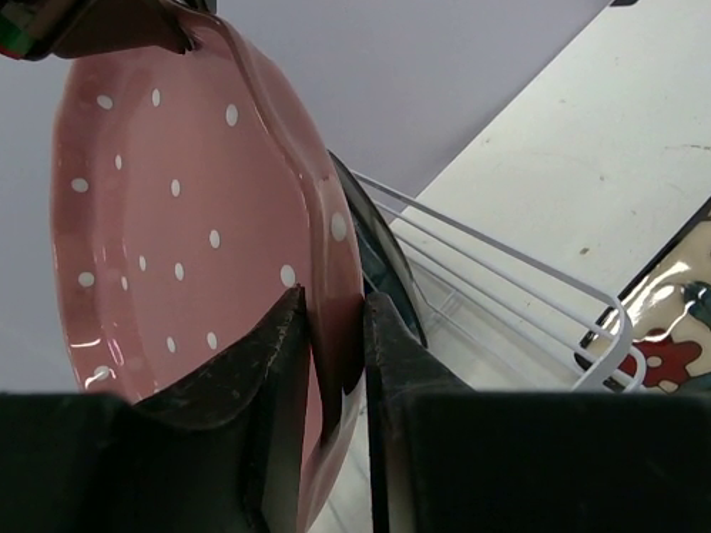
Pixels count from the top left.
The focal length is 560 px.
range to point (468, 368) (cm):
40.3
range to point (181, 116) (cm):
18.4
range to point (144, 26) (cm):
13.1
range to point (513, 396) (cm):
3.5
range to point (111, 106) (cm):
21.5
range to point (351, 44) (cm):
52.3
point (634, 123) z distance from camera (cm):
45.2
